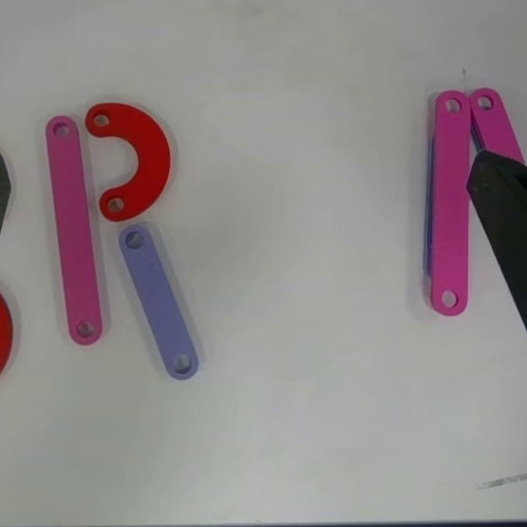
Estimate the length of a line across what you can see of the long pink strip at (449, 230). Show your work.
Real size ≈ 13.0 cm
Edges: (448, 314), (452, 91)
Size in pixels = √((452 - 448)² + (314 - 91)²) = 223 px
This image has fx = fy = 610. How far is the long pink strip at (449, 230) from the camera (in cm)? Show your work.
Distance from the camera = focal length × real size / size in pixels = 610 × 13.0 / 223 = 35.6 cm
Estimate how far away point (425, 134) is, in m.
0.36
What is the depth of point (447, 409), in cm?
32.9
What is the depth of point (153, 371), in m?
0.33
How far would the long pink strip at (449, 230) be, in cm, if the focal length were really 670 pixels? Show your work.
Distance from the camera = focal length × real size / size in pixels = 670 × 13.0 / 223 = 39.1 cm
